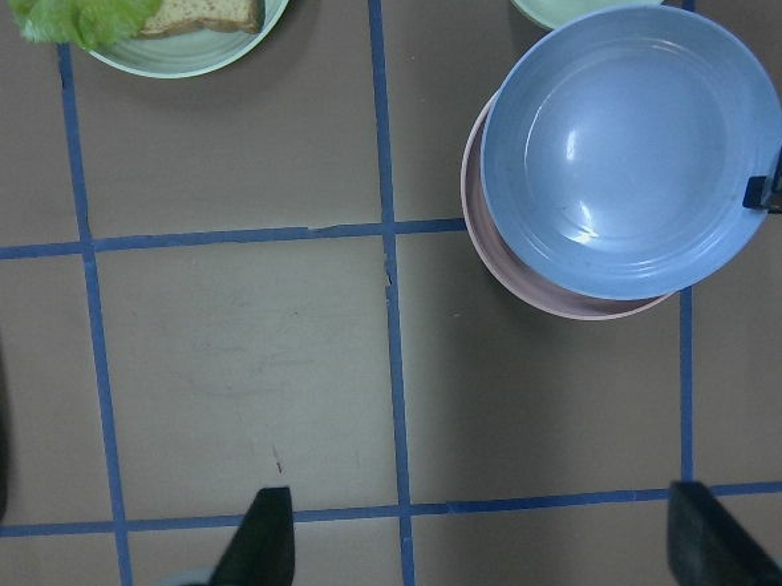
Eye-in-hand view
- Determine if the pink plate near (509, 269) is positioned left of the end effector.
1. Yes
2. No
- 2. No
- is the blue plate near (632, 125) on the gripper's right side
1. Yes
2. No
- 1. Yes
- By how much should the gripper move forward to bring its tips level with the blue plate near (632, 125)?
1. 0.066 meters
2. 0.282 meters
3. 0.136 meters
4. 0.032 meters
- 2. 0.282 meters
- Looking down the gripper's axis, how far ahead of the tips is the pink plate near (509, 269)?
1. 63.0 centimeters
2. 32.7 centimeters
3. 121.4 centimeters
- 2. 32.7 centimeters
